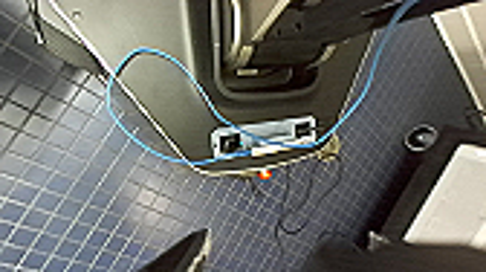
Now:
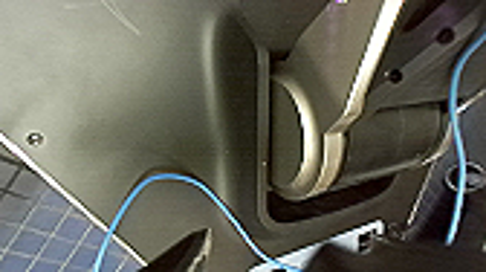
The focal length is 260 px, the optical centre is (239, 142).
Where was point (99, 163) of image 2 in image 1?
[114, 36]
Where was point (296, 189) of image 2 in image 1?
[235, 54]
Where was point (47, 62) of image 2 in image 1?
out of view
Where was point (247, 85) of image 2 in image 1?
out of view
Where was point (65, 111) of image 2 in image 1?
[94, 0]
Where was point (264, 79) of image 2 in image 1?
out of view
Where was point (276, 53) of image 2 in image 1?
out of view
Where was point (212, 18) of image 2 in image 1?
out of view
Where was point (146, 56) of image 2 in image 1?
out of view
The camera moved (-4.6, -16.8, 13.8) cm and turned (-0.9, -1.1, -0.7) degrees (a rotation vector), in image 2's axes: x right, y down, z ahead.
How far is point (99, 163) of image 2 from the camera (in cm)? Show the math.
Match in image 1: (114, 36)
Lens distortion: small
With the camera's turn undone = (114, 36) rotated by (0.9, 1.1, 0.7) degrees = (121, 31)
Disparity in y = 31 - 163 = -132 px
Pixels from centre = 31 - 142 = -111 px
Depth = (focal length * move down - pixels from centre * move ahead) / disparity = (260 * (-16.8) - (-111) * 13.8) / (-132) = (-4368 - (-1531.8)) / (-132) = -2836.2 / (-132) = 21.5 cm
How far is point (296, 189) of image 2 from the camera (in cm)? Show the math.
Match in image 1: (235, 54)
Lens distortion: small
With the camera's turn undone = (235, 54) rotated by (0.9, 1.1, 0.7) degrees = (241, 49)
Disparity in y = 49 - 189 = -140 px
Pixels from centre = 49 - 142 = -93 px
Depth = (focal length * move down - pixels from centre * move ahead) / disparity = (260 * (-16.8) - (-93) * 13.8) / (-140) = (-4368 - (-1283.4)) / (-140) = -3084.6 / (-140) = 22.0 cm
